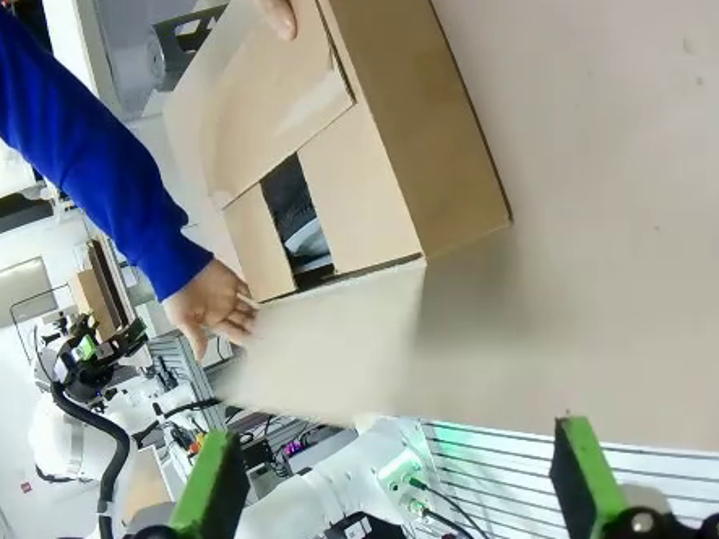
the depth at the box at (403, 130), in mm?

416 millimeters

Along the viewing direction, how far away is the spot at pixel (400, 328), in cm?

66.6 centimeters

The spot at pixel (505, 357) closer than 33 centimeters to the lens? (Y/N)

N

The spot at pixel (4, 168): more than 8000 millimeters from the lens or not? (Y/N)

N

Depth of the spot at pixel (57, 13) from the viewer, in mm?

1836 millimeters

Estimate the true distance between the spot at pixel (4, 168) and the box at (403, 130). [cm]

489.9 centimeters

